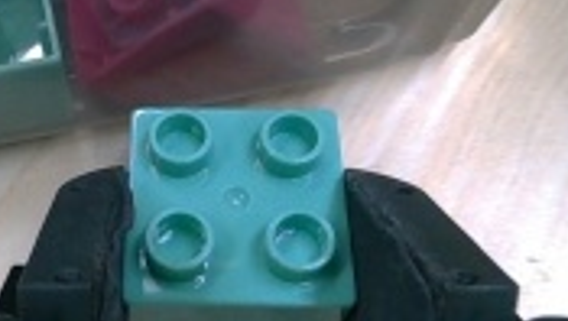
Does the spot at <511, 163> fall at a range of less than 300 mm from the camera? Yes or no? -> Yes
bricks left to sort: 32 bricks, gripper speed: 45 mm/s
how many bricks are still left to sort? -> 32 bricks
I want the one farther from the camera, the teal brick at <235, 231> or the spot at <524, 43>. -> The spot at <524, 43>
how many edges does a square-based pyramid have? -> 8 edges
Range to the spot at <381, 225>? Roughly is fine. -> 84 mm
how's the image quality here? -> Soft and a bit blurry, low resolution
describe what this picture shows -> A teal toy brick with four round studs sits between two black gripper fingers above a pale wood-look surface, with a see-through container holding something pink behind it.
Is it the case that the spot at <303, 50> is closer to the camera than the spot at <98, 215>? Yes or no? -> No
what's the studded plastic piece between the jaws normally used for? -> It's a toy building brick, used for snapping together with others to build things.
